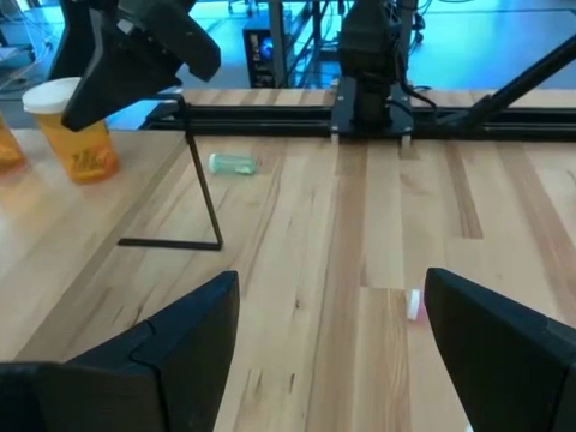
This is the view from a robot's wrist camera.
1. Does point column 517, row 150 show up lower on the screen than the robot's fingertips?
no
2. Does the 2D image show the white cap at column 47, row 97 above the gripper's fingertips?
yes
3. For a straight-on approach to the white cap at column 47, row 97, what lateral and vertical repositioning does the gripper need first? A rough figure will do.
left: 18 cm, then up: 4 cm
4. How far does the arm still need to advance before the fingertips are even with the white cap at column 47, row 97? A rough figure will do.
17 cm
